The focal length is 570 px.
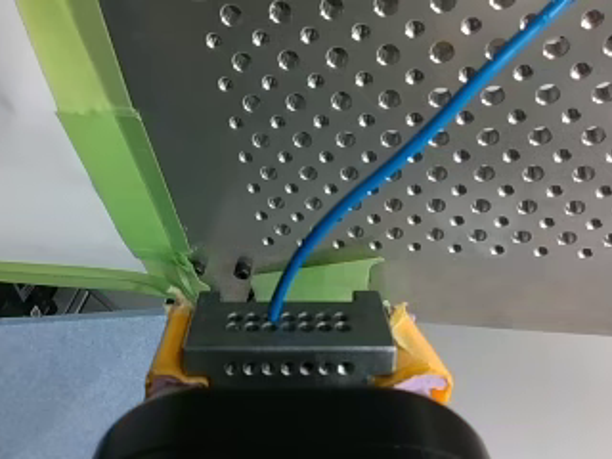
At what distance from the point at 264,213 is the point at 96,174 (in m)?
0.094

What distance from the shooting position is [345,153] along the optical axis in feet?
0.887

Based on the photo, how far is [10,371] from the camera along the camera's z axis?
1.370 ft

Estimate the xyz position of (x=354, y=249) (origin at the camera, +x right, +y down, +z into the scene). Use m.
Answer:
(0.027, 0.011, 0.317)

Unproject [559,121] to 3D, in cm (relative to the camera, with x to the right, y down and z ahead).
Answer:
(10.2, -4.3, 24.0)

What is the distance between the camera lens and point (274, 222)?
0.313m

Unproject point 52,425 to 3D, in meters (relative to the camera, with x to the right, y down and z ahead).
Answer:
(-0.207, 0.160, 0.459)

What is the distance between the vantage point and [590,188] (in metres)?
0.261

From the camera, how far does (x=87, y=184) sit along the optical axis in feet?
1.045

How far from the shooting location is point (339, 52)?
0.235m

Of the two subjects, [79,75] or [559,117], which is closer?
[559,117]

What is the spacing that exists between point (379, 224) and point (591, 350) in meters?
0.355

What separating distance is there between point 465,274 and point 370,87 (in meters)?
0.127

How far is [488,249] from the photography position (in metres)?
0.300

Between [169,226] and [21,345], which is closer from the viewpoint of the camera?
[169,226]

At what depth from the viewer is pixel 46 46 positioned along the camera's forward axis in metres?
0.256

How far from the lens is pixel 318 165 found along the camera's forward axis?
27.8 cm

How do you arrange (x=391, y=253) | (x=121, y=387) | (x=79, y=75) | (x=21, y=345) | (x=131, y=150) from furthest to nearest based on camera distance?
1. (x=121, y=387)
2. (x=21, y=345)
3. (x=391, y=253)
4. (x=131, y=150)
5. (x=79, y=75)

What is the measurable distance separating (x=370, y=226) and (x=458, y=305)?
0.258ft

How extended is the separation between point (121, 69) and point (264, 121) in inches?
2.69

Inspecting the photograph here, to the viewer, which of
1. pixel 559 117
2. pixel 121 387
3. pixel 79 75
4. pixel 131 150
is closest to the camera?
pixel 559 117

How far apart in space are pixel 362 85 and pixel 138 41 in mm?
97
